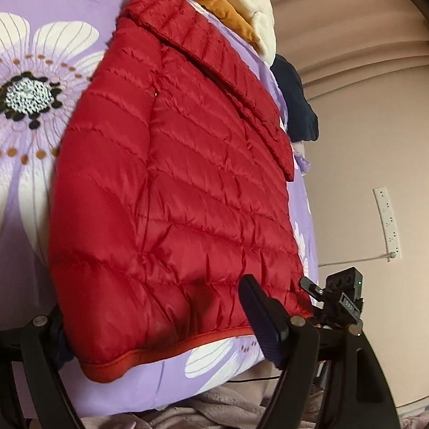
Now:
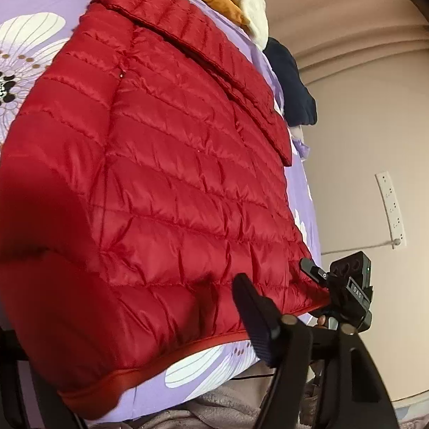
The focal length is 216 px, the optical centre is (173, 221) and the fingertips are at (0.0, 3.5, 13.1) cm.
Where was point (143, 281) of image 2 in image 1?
[176, 279]
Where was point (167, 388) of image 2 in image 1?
[185, 377]
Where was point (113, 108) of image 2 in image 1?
[151, 126]
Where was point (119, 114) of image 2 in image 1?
[157, 132]
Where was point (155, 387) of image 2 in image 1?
[177, 377]
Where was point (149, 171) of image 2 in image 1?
[183, 185]
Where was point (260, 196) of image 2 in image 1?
[269, 210]
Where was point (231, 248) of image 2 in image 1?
[246, 254]
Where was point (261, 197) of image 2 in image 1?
[269, 211]
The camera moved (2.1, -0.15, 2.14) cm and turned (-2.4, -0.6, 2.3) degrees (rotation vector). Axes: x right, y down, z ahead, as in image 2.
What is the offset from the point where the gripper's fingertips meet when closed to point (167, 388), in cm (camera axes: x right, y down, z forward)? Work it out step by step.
Match in image 1: (185, 377)
Lens distortion: too large to triangulate
Estimated depth ≈ 12.6 cm
Right of the camera ≈ -0.5 cm
Down from the camera ≈ 12.5 cm
Offset = (right, down, depth) − fingertips = (-0.5, 12.5, 12.6) − (0.0, 3.5, 13.1) = (-0.5, 9.0, -0.5) cm
Between the fingers? no
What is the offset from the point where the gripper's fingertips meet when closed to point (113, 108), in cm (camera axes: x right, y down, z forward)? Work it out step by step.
Match in image 1: (151, 126)
Lens distortion: too large to triangulate
Estimated depth ≈ 12.0 cm
Right of the camera ≈ -3.8 cm
Down from the camera ≈ -7.1 cm
Offset = (right, down, depth) − fingertips = (-3.8, -7.1, 12.0) − (0.0, 3.5, 13.1) = (-3.8, -10.6, -1.1) cm
Between the fingers? no
